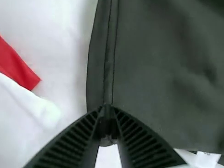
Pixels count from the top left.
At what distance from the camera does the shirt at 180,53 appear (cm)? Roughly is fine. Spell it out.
fifteen centimetres
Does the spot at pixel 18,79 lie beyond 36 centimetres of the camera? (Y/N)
N
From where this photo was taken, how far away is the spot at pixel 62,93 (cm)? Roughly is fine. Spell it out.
seventeen centimetres
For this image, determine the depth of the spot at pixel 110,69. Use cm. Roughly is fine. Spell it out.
fifteen centimetres
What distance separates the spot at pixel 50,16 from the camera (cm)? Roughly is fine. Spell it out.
seventeen centimetres
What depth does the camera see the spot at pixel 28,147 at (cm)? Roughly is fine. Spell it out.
fifteen centimetres
